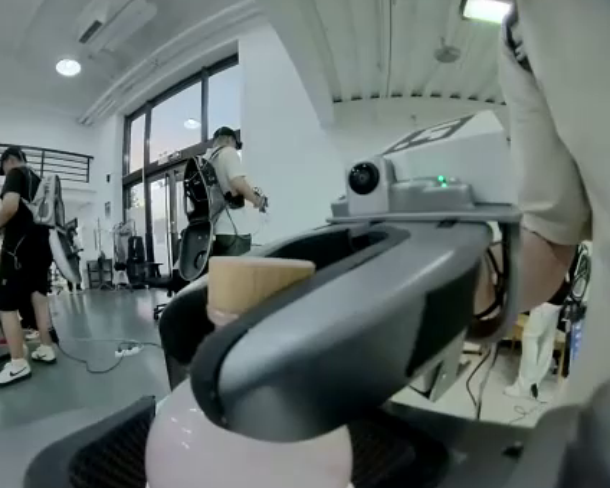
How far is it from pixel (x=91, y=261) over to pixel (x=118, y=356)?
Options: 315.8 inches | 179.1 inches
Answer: 179.1 inches
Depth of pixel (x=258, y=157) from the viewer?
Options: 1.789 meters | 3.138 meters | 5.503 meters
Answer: 3.138 meters
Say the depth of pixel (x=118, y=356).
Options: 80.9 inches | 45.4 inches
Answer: 45.4 inches
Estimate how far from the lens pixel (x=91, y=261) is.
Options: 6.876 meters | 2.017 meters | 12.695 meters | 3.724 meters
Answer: 3.724 meters
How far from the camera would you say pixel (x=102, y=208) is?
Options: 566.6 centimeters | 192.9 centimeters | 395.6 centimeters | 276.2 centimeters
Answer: 395.6 centimeters
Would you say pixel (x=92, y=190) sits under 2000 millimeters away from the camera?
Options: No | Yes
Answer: No
